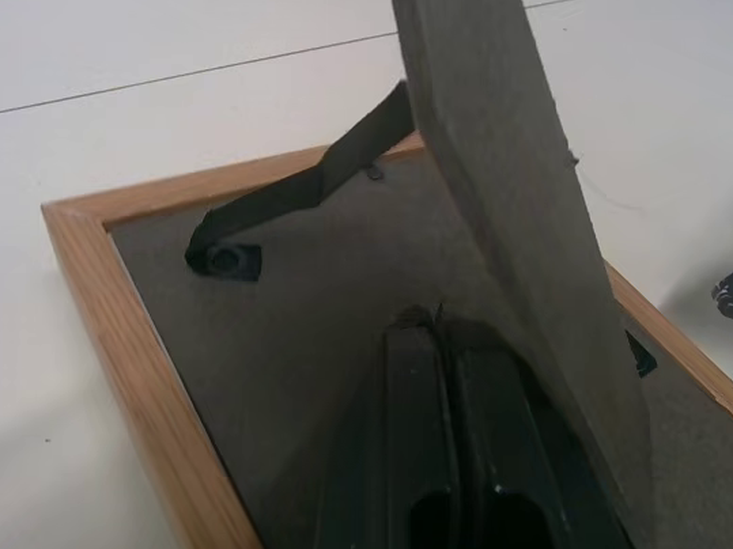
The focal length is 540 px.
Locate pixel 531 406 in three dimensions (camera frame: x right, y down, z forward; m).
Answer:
(0.021, 0.017, 0.068)

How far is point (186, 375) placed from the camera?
0.345 feet

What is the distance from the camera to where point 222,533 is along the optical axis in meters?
0.09

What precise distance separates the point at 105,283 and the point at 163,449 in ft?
0.14

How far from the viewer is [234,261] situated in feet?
0.41

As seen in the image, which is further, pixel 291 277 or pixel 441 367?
pixel 291 277

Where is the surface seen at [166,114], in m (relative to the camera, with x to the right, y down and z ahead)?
(-0.073, -0.059, 0.199)

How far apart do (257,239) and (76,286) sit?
0.133 feet

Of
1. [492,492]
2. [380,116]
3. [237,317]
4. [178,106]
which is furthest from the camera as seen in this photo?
[178,106]

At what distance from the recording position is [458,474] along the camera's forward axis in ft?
0.20

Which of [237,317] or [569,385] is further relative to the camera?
[237,317]

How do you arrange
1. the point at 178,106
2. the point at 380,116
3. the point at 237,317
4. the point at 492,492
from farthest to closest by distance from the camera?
the point at 178,106
the point at 237,317
the point at 380,116
the point at 492,492

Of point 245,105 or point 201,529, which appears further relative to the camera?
point 245,105

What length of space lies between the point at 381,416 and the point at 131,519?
0.07m

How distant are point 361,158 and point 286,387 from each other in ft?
0.16

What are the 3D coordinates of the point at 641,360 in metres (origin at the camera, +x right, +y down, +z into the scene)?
(0.074, 0.023, 0.140)

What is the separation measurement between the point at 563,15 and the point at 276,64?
213 millimetres

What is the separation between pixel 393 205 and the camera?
5.83 inches

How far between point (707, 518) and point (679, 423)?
0.079 feet

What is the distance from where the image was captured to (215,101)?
21.1 cm

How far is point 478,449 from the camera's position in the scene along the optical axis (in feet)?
0.20

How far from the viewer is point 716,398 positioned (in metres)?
0.13

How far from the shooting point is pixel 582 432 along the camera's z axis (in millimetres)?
68
